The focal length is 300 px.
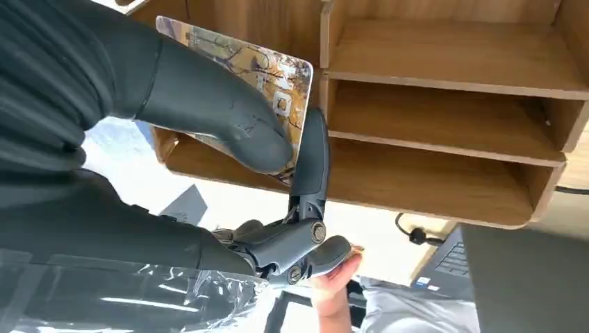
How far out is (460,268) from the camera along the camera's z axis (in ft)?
1.46

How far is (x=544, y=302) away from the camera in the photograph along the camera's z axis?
271 millimetres

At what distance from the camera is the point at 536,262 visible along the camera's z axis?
1.006 feet

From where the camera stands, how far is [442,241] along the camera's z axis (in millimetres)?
406

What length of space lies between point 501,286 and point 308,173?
0.26m

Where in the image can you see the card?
(278,91)

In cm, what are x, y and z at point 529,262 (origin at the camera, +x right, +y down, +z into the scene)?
(24.2, 9.7, 30.6)

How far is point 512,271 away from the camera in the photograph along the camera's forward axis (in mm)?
297

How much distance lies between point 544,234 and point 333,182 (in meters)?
0.31

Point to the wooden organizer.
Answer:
(444, 118)

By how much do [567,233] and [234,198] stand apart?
1.426 ft

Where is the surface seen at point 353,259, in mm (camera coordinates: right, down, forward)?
(101, 158, 523)

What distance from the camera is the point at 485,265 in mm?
304

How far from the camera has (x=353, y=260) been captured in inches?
20.56

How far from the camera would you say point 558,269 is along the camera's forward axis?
0.30 m
